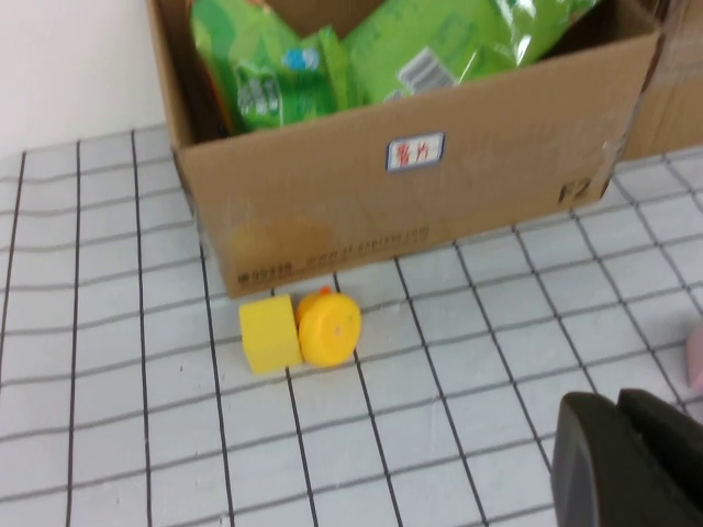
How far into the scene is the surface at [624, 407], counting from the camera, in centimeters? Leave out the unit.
10.4
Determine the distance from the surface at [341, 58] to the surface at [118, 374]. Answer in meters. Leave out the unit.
0.259
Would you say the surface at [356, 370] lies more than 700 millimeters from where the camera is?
No
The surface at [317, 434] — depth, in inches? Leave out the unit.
16.8
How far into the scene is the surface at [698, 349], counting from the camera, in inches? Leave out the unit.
16.8
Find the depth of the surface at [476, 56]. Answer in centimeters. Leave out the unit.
45.7
